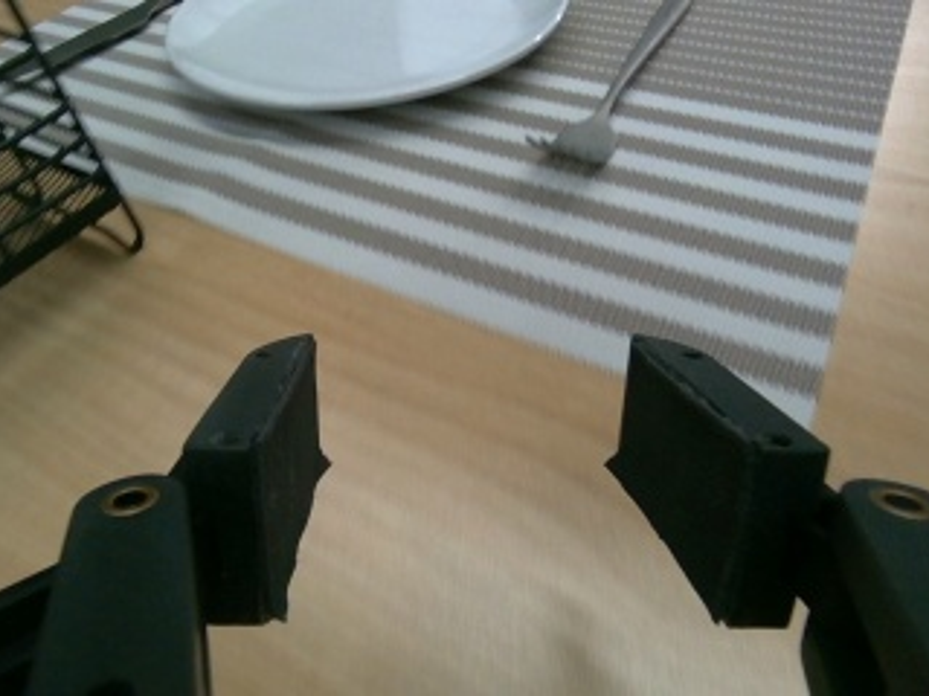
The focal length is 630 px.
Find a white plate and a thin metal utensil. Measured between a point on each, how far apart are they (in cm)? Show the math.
White plate: pixel (283, 53), depth ≈ 31.6 cm
Thin metal utensil: pixel (582, 140), depth ≈ 24.7 cm
Gap across the image ≈ 14.8 cm
Depth gap = 31.6 - 24.7 = 6.9 cm
Total distance = sqrt(gap across the image^2 + depth gap^2) = sqrt(14.8^2 + 6.9^2) = 16.3 cm
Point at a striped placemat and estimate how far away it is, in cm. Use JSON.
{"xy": [686, 247], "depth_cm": 20.7}
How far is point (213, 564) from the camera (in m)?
0.07
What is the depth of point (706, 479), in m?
0.08
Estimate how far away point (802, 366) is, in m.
0.17
